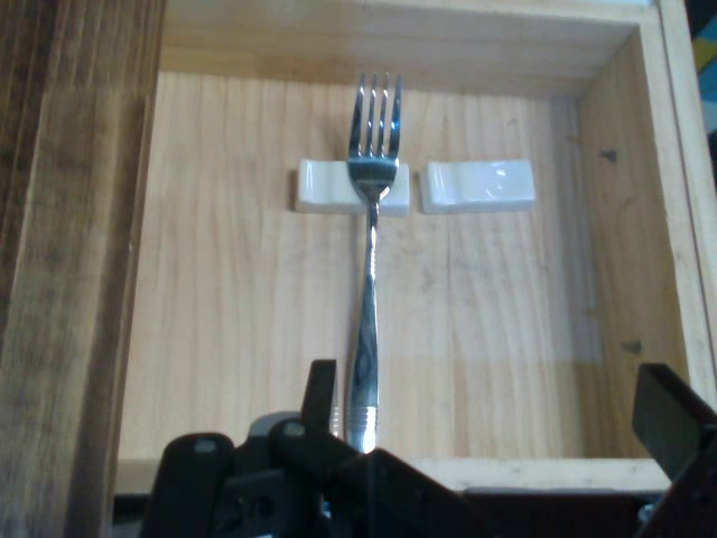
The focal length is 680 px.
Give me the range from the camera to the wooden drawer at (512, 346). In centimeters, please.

about 44.0 cm

